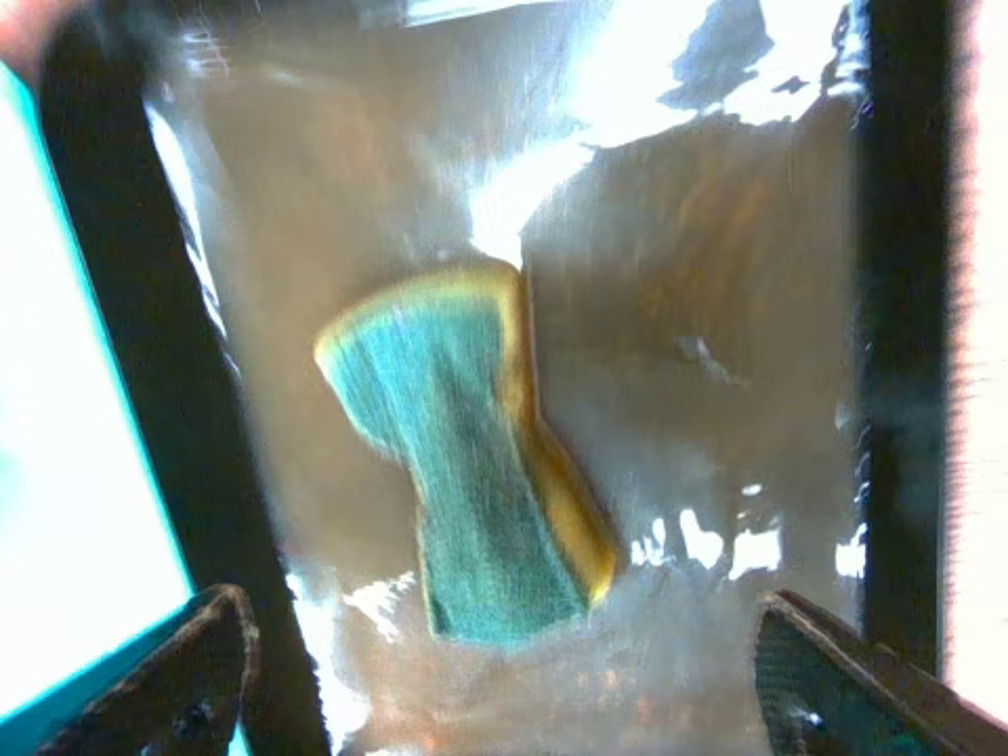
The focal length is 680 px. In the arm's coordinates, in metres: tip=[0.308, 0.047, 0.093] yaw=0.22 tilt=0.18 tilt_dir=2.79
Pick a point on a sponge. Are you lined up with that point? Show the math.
Sponge: at (460, 473)
Where the gripper would land: (554, 384)
Error right in the picture: about -0.021 m
Error up in the picture: about -0.017 m
Picture right, in the arm's axes = (cos(yaw), sin(yaw)) = (cos(0.22), sin(0.22)) = (0.976, 0.218)
Picture up, in the arm's axes = (-sin(yaw), cos(yaw)) = (-0.218, 0.976)
Move = error right * picture right + error up * picture up = -0.021 * (0.976, 0.218) + (-0.017) * (-0.218, 0.976) = (-0.017, -0.021) m
Goal = tip + move = (0.308, 0.047) + (-0.017, -0.021) = (0.291, 0.026) m
Distance to move = sqrt((-0.017)^2 + (-0.021)^2) = 0.027 m
Lined up (within 0.02 m)? 0.027 >= 0.02, so no
